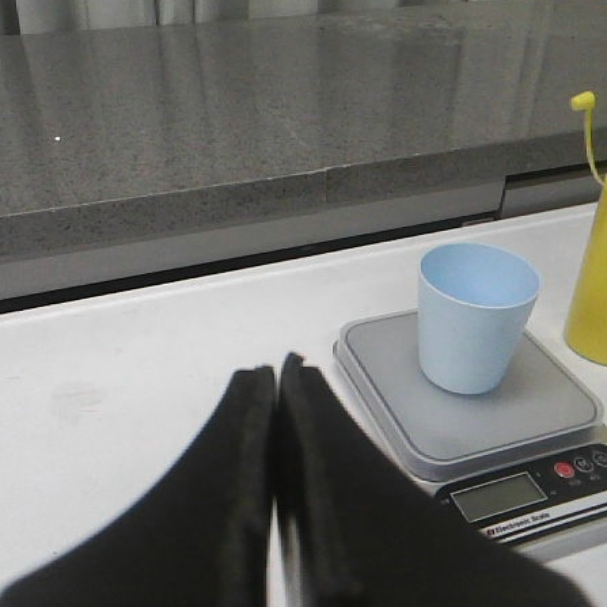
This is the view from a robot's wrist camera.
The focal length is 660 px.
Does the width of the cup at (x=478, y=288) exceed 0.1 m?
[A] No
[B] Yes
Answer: A
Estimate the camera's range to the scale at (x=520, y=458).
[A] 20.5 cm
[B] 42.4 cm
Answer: B
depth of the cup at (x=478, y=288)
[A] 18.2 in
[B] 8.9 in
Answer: A
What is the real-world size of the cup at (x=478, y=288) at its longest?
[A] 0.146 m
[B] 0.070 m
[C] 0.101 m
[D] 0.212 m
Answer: C
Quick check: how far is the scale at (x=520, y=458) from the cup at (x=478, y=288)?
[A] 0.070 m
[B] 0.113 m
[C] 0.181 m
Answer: B
